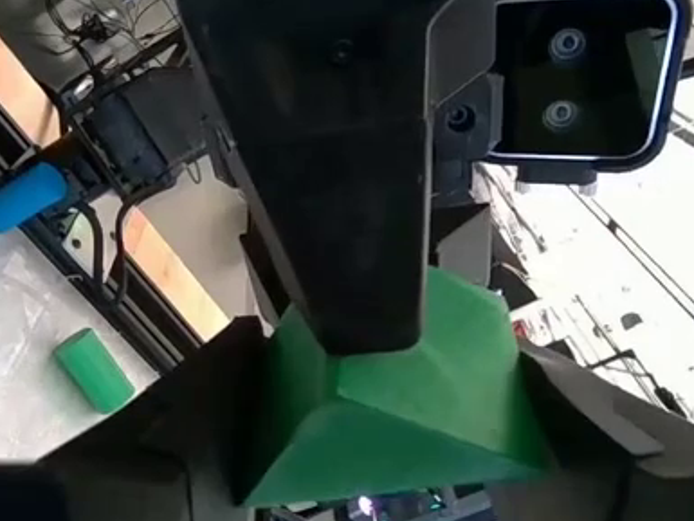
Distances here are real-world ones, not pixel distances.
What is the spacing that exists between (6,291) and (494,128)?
1.251 feet

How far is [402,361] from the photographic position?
79mm

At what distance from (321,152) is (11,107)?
0.51m

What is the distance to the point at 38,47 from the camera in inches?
83.47

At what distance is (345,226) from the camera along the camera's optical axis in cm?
8.3

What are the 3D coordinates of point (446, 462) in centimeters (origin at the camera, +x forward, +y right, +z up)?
(7.9, 1.3, -2.6)

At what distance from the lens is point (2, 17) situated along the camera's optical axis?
6.602 ft

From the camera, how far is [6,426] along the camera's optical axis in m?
0.35

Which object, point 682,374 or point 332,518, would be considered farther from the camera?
point 682,374

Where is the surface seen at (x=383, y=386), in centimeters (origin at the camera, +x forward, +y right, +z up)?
(7.6, 0.4, -1.6)

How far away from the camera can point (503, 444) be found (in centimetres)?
7.8

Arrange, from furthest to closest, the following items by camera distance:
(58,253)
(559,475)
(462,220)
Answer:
(58,253)
(462,220)
(559,475)

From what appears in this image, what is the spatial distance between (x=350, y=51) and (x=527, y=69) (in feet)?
0.23

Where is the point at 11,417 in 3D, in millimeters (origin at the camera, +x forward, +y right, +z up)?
(360, -217, -102)

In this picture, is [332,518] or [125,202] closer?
[125,202]

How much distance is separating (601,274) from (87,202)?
379.6 cm

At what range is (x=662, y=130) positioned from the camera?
155 millimetres

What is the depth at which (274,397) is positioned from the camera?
0.282ft

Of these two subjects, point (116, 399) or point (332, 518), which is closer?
point (116, 399)

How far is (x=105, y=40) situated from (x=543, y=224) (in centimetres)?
294.0

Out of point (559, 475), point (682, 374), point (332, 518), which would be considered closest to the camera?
point (559, 475)

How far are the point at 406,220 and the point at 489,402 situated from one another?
27 mm

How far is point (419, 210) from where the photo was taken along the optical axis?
3.34 inches
